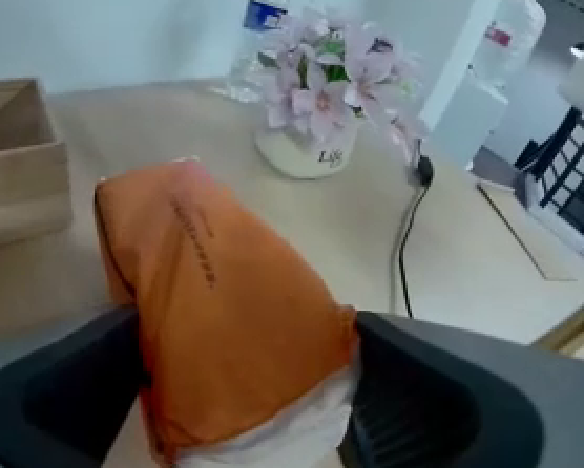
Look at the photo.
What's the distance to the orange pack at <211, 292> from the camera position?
About 92 mm
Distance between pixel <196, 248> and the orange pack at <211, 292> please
About 17 mm
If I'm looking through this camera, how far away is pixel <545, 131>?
About 3570 mm
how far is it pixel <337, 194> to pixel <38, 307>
About 311 mm
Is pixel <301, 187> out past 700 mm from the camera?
No
